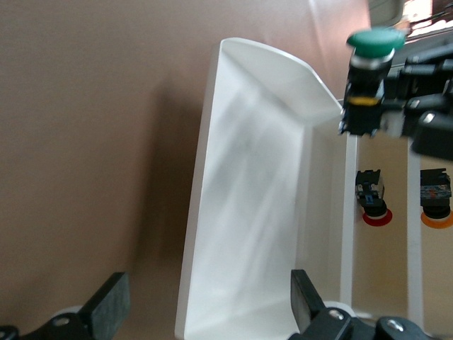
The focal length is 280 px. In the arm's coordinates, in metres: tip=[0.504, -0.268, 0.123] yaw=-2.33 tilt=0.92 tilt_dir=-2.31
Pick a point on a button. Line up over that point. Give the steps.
Button: pixel (371, 49)
Where the gripper would land: (105, 240)
Offset right in the image ~ 0.111 m
Offset up in the image ~ 0.148 m
Image right, in the arm's axes = (cos(yaw), sin(yaw)) = (cos(-2.33), sin(-2.33)) = (-0.688, -0.725)
Image up, in the arm's axes = (-sin(yaw), cos(yaw)) = (0.725, -0.688)
Move = offset right * image right + offset up * image up = 0.111 * (-0.688, -0.725) + 0.148 * (0.725, -0.688) = (0.031, -0.182) m
Goal = tip + move = (0.504, -0.268) + (0.031, -0.182) = (0.535, -0.450) m
Length of the move = sqrt(0.031**2 + (-0.182)**2) = 0.185 m
Lined up before the move (within 0.02 m)? 0.185 >= 0.02, so no
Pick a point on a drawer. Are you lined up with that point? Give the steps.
Drawer: pixel (241, 212)
Where the gripper would land: (105, 240)
Offset right in the image ~ 0.113 m
Offset up in the image ~ 0.012 m
Image right, in the arm's axes = (cos(yaw), sin(yaw)) = (cos(-2.33), sin(-2.33)) = (-0.688, -0.725)
Image up, in the arm's axes = (-sin(yaw), cos(yaw)) = (0.725, -0.688)
Move = offset right * image right + offset up * image up = 0.113 * (-0.688, -0.725) + 0.012 * (0.725, -0.688) = (-0.069, -0.090) m
Goal = tip + move = (0.504, -0.268) + (-0.069, -0.090) = (0.435, -0.358) m
Length of the move = sqrt((-0.069)**2 + (-0.090)**2) = 0.113 m
Lined up (within 0.02 m)? 0.113 >= 0.02, so no
